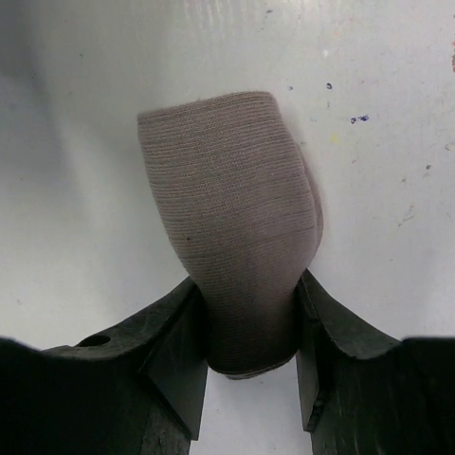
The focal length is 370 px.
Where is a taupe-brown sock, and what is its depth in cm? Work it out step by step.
Position in the image: (230, 191)
Edges: (204, 100), (290, 359)
Apparent size = √((290 − 204)² + (359 − 100)²) = 273 px
Actual size ≈ 8.2 cm
Depth = focal length × actual size ÷ apparent size = 370 × 8.2 ÷ 273 = 11.1 cm
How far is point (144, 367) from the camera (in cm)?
6.5
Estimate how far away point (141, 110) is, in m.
0.13
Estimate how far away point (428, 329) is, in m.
0.17
